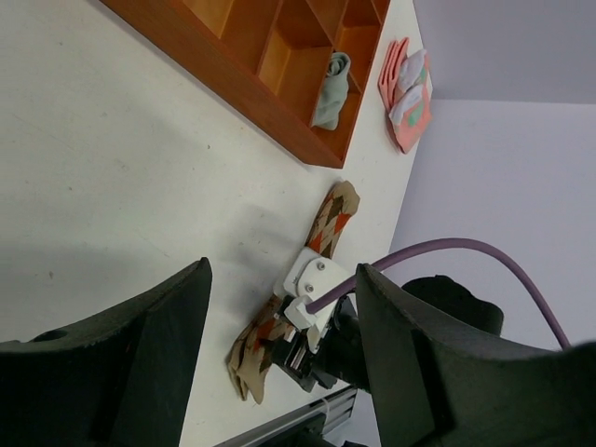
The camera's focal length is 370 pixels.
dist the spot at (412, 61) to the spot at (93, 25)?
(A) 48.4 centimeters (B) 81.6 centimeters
(A)
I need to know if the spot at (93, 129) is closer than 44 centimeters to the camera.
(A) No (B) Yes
(B)
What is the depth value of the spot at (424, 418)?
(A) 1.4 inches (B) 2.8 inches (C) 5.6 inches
(B)
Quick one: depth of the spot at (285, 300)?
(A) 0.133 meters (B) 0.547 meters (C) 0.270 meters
(C)
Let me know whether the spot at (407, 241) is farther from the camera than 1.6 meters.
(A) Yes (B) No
(B)
